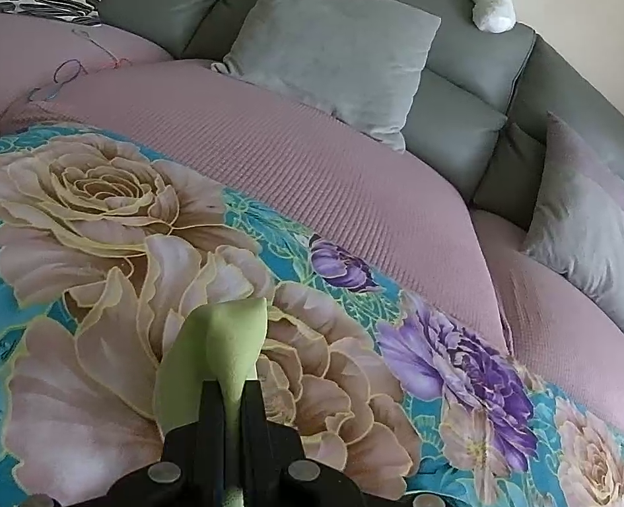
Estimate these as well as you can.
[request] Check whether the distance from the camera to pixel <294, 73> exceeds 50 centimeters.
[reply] Yes.
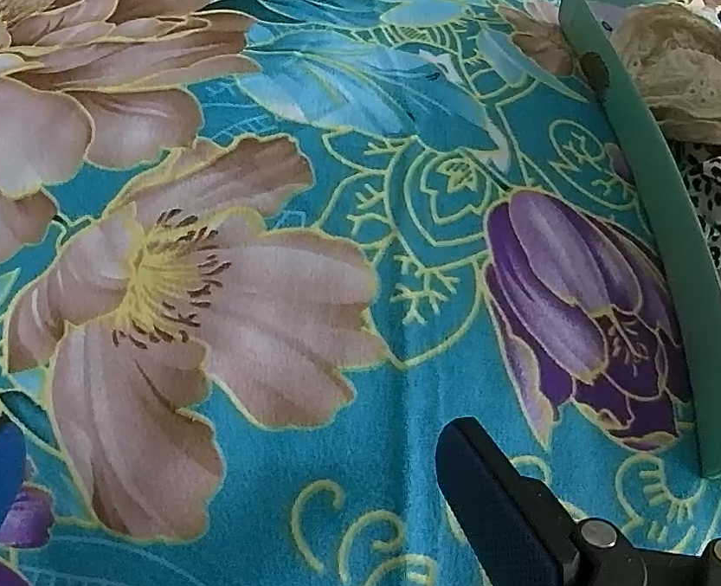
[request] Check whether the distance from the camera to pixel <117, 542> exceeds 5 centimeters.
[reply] Yes.
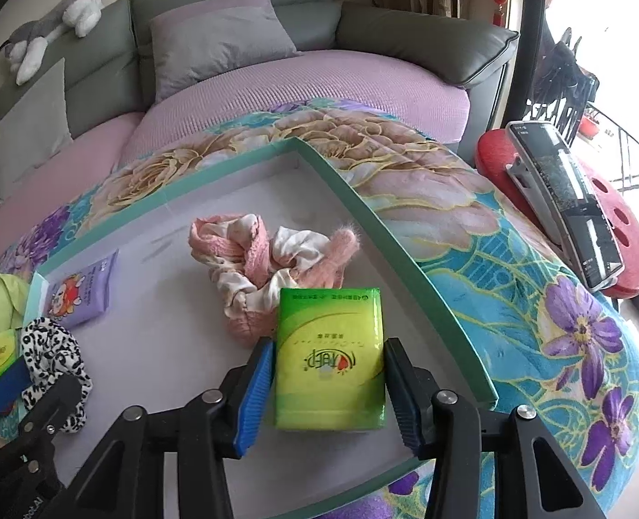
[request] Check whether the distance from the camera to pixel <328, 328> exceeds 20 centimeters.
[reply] No.
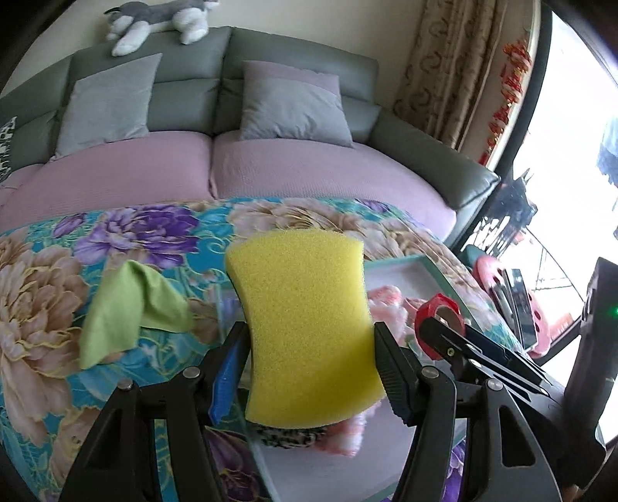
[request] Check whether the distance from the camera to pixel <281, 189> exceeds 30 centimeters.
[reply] Yes.
